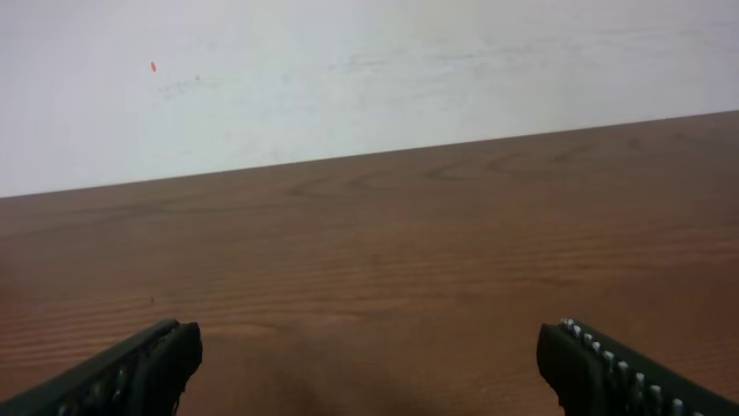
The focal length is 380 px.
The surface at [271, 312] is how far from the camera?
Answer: The surface at [271, 312] sits about 0.335 m away.
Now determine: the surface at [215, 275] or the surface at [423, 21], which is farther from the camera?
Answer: Farther: the surface at [423, 21]
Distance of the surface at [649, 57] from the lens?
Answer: That's 0.613 m.
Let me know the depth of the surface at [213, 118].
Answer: 0.560 m, roughly.
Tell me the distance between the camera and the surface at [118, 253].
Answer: Somewhere near 0.426 m.
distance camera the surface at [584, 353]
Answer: 0.077 m from the camera.
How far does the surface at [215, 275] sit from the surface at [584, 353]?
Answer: Close to 0.369 m.
